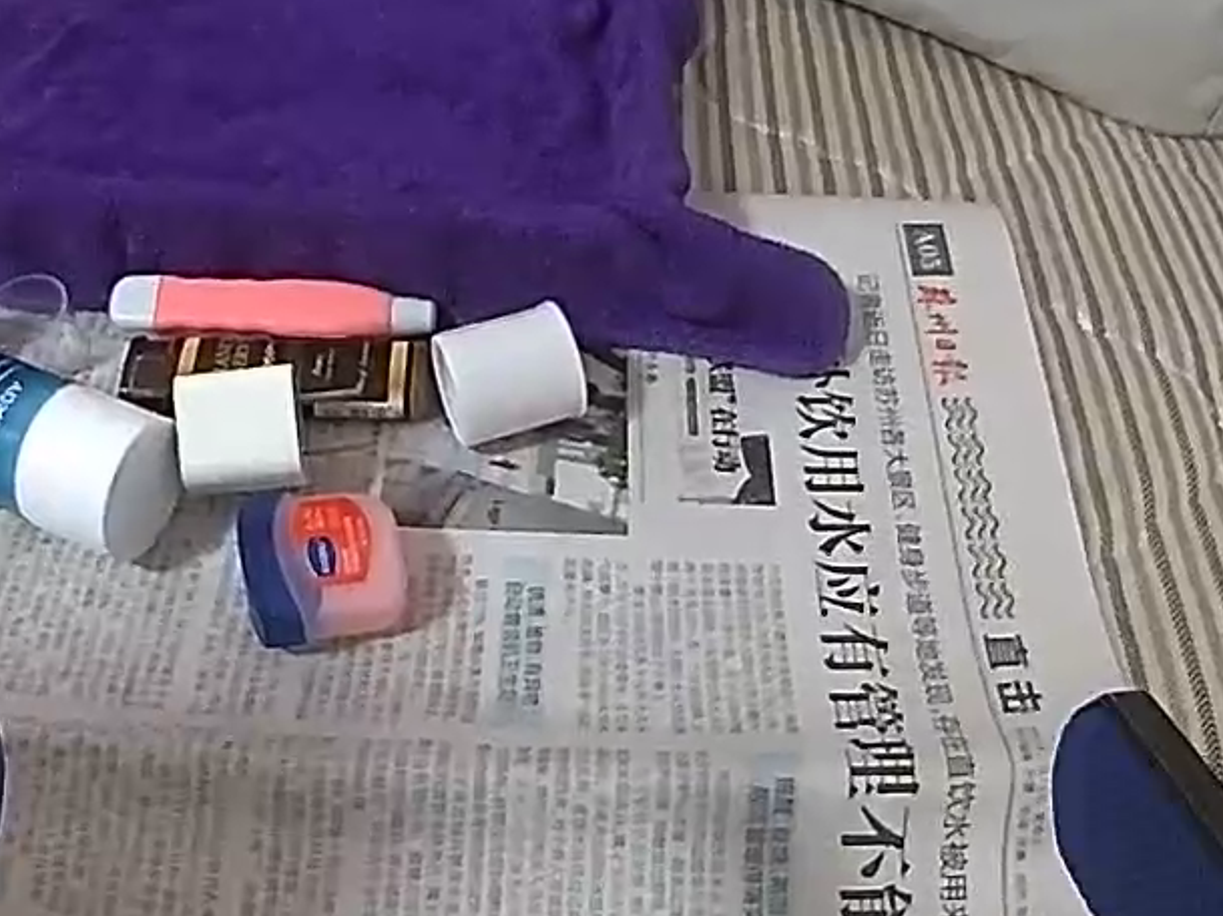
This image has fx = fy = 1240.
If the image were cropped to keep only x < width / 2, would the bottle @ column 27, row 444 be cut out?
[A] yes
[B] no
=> B
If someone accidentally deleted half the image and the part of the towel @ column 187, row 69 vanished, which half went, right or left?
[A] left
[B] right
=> A
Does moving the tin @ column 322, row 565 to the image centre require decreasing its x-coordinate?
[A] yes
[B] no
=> B
